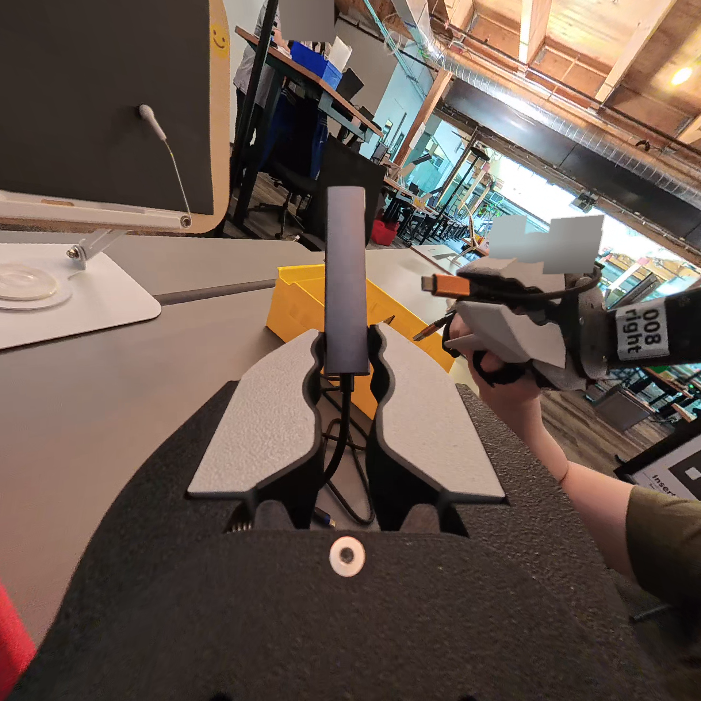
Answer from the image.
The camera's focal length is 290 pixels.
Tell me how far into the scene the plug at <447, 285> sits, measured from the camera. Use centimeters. 15
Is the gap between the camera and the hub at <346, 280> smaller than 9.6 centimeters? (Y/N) N
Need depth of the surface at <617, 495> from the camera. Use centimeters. 35
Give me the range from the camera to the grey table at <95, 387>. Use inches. 11
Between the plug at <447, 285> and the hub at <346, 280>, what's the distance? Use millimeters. 53
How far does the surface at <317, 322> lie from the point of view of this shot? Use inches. 16
